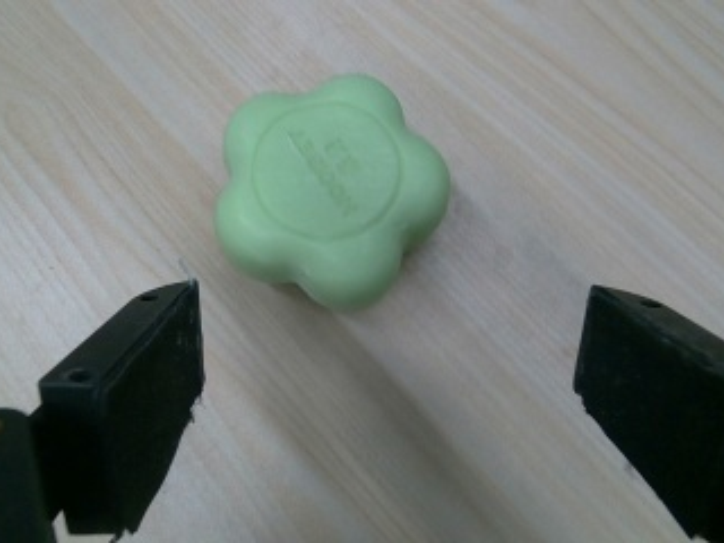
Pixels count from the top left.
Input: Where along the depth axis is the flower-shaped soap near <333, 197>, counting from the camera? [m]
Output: 0.126 meters.
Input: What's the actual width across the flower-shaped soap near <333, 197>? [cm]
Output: 6.1 centimeters.
